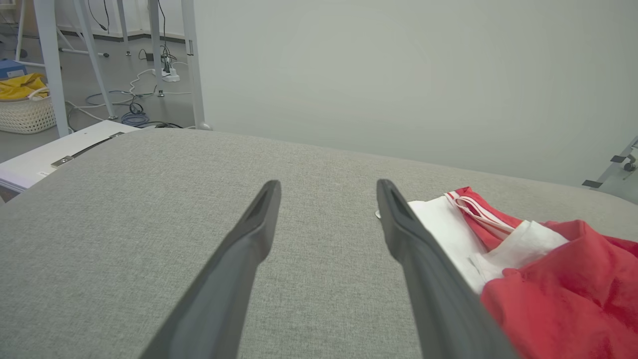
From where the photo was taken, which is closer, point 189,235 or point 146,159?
point 189,235

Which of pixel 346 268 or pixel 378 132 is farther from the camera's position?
pixel 378 132

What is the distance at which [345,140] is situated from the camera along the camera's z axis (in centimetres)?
67.0

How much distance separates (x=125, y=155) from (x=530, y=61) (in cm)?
80.1

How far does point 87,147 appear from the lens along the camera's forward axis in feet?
2.053

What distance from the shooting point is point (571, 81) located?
1.775 ft

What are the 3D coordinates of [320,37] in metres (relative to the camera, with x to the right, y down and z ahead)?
(0.005, -0.296, 0.536)

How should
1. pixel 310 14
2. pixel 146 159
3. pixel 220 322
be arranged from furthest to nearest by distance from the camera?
1. pixel 310 14
2. pixel 146 159
3. pixel 220 322

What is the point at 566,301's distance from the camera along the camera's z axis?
184 mm

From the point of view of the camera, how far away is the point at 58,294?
17.2 centimetres

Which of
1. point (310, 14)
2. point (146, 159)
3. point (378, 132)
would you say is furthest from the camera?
point (378, 132)

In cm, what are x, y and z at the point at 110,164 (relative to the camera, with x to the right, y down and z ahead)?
(-27.3, -0.9, 31.2)

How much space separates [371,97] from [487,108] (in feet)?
0.946

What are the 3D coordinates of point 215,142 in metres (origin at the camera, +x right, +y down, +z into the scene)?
(-0.167, -0.047, 0.394)

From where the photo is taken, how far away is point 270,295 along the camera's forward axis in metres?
0.197

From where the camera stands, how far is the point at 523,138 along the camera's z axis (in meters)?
0.631

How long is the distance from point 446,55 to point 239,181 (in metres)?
0.522

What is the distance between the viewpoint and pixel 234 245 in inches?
2.81

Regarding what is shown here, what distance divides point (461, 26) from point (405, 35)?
0.115 meters

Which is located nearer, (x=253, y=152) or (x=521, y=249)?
(x=521, y=249)

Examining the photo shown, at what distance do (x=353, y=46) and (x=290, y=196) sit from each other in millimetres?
410

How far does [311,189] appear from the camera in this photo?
312mm

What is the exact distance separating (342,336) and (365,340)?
0.018 metres
